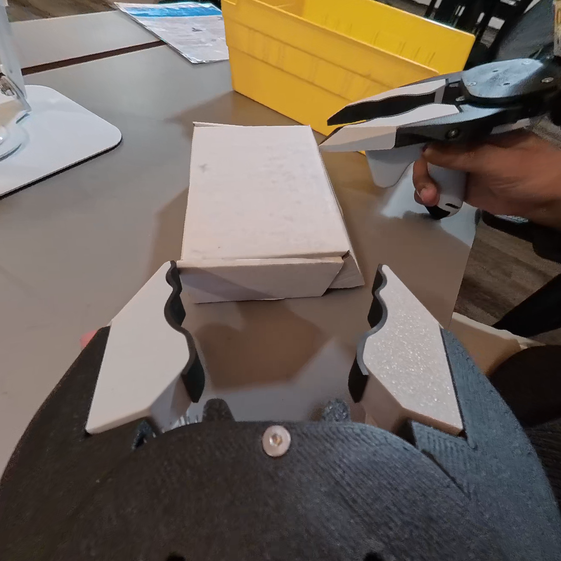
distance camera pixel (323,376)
about 6.6 inches

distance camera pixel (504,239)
about 55.5 inches

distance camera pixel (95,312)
about 6.6 inches

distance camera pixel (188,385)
about 2.7 inches

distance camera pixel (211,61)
about 16.0 inches

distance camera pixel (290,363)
about 6.6 inches

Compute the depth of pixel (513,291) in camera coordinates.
about 47.5 inches

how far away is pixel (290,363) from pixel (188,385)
about 4.3 inches

